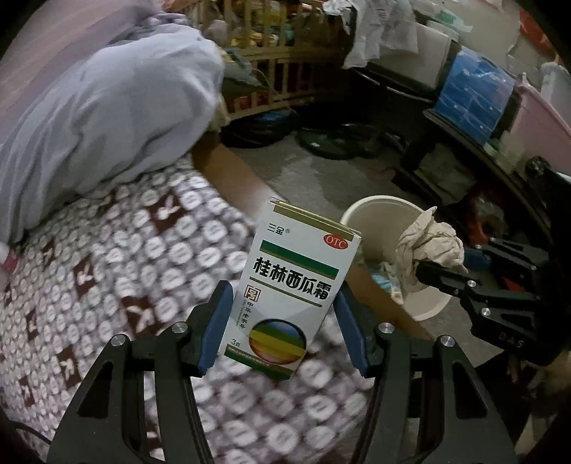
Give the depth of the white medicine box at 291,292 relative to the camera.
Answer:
4.1 in
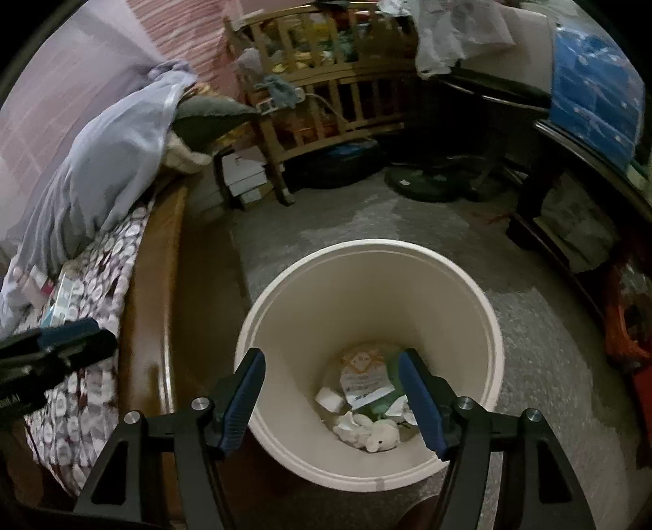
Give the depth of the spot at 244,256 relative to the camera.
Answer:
35.0 in
